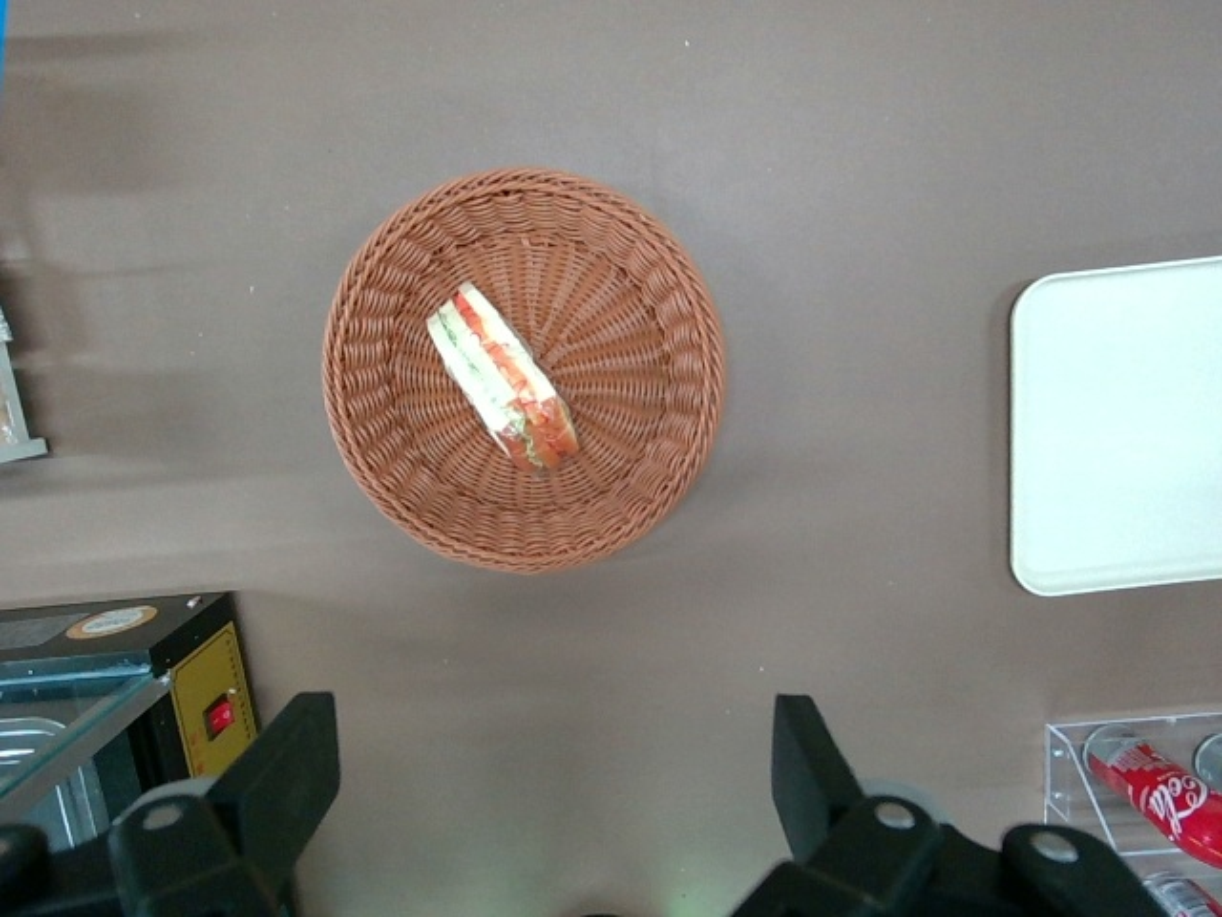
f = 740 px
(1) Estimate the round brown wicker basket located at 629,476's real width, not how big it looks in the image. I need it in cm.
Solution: roughly 29.1 cm
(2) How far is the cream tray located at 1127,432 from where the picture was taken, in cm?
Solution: Around 60.1 cm.
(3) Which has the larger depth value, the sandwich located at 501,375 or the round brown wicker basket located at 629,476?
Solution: The farther one is the round brown wicker basket.
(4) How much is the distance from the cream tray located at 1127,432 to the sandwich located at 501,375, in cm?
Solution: About 50.8 cm, straight-line.
